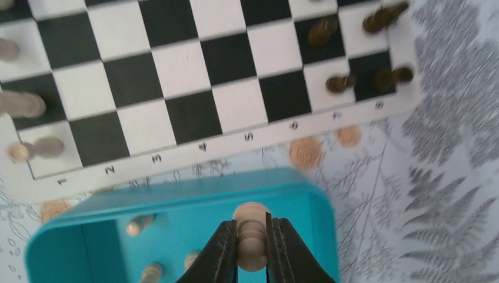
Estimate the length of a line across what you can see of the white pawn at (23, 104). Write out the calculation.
Real size ≈ 1.7 cm
Endpoints: (23, 92), (23, 117)
Size in the image = 117 − 92 = 25 px
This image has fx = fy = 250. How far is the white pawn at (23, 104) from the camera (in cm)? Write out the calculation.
Depth = focal length × real size / size in the image = 250 × 1.7 / 25 = 17.0 cm
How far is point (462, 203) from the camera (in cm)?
22.6
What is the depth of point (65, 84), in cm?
18.6
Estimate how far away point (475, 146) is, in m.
0.221
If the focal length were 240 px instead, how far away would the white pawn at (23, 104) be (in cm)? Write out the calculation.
Depth = focal length × real size / size in the image = 240 × 1.7 / 25 = 16.3 cm
